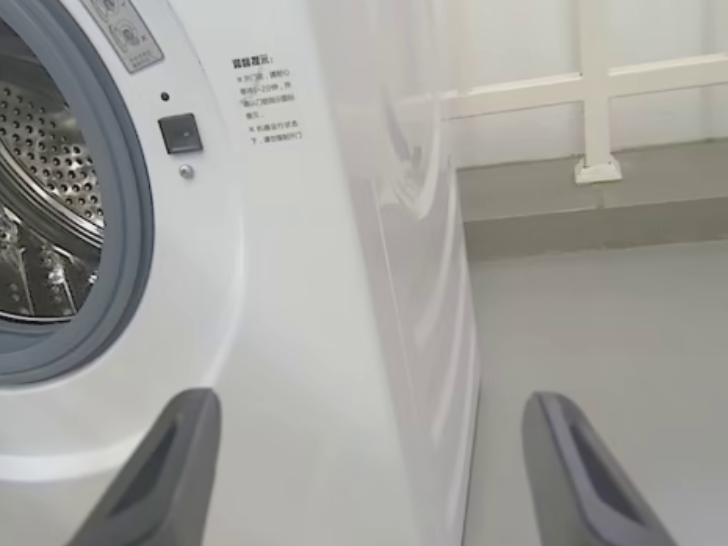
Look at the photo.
Out of pixel <183, 119> and pixel <708, 180>, the one further from the camera is pixel <708, 180>.
Comparing how far pixel <398, 398> and pixel <445, 474> are from the camera, the nearer is pixel <398, 398>.
The distance between the lens and pixel <486, 10> is 52.5 inches.
